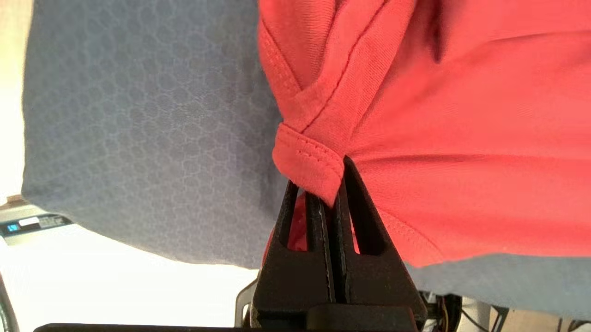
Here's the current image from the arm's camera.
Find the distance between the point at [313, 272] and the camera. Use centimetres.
7.8 cm
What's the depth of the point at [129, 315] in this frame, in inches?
33.6 in
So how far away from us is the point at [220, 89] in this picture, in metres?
0.131 m
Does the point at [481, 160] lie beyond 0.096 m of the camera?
yes
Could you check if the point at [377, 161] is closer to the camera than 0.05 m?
no
